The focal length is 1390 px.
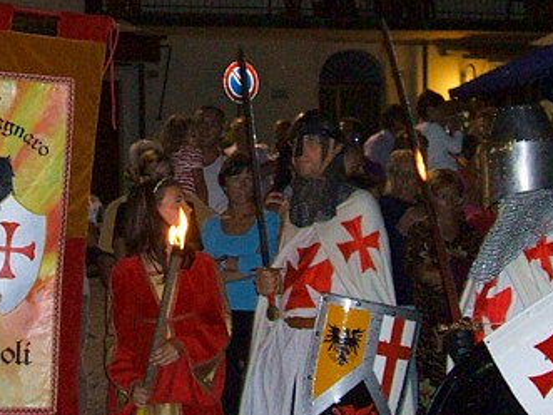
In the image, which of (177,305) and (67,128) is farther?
(177,305)

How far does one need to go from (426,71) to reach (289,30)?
2378 mm

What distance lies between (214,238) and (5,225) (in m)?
3.41

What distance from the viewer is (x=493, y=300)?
4.91 metres

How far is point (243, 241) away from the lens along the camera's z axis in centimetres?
775

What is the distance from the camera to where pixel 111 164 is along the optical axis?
20.5 m

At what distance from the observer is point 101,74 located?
15.2 feet

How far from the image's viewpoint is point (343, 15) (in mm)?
21628

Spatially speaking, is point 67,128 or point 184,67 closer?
point 67,128

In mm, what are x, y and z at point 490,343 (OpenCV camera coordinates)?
(717, 458, 4700)

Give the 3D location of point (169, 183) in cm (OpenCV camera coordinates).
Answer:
(-47, -11, 606)

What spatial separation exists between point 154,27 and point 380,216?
49.3 feet

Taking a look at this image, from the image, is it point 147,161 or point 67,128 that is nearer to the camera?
point 67,128

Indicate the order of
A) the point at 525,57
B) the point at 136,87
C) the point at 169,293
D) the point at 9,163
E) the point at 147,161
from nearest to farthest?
1. the point at 9,163
2. the point at 169,293
3. the point at 147,161
4. the point at 525,57
5. the point at 136,87

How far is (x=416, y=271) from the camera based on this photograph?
26.4ft

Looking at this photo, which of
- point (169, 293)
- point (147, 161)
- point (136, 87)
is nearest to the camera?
point (169, 293)

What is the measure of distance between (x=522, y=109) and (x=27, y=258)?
1.83 m

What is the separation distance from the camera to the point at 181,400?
5.83 metres

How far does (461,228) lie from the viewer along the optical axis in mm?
8360

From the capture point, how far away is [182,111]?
21.1 meters

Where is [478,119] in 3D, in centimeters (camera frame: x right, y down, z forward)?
(195, -84, 1361)

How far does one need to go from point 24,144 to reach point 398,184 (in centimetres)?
440

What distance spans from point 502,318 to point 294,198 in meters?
1.73
